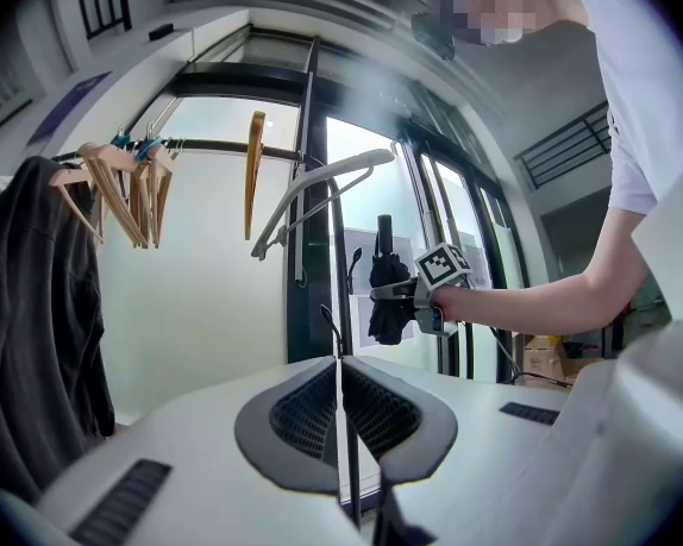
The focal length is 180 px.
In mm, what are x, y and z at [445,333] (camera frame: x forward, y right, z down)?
(293, 189, 110)

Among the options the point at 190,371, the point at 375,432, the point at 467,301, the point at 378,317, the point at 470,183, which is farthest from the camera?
the point at 470,183

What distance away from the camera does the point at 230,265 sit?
1.931 ft

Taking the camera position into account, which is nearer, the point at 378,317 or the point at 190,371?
the point at 378,317

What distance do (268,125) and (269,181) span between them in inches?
17.85

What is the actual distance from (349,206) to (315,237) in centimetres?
25.2

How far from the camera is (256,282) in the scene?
0.614 metres

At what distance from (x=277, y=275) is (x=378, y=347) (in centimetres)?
51.8

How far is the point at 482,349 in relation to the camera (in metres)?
1.017

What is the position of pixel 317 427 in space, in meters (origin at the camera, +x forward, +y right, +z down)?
(0.079, -0.012, 0.083)

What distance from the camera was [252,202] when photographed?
0.345 meters

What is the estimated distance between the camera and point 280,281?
649 mm

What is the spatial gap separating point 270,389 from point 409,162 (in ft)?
4.567

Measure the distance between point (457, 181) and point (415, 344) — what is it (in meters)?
1.461

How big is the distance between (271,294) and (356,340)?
0.381 m

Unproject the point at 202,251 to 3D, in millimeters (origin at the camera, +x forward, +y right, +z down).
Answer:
(557, -508, -78)

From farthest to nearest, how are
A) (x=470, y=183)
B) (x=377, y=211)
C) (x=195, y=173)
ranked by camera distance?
1. (x=470, y=183)
2. (x=377, y=211)
3. (x=195, y=173)

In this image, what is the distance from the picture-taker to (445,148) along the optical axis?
4.331ft

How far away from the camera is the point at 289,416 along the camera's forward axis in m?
0.063

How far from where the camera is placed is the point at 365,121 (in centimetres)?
105.5

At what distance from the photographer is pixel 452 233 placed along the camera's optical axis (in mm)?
1021

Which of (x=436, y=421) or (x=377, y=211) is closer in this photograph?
(x=436, y=421)

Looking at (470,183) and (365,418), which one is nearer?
(365,418)
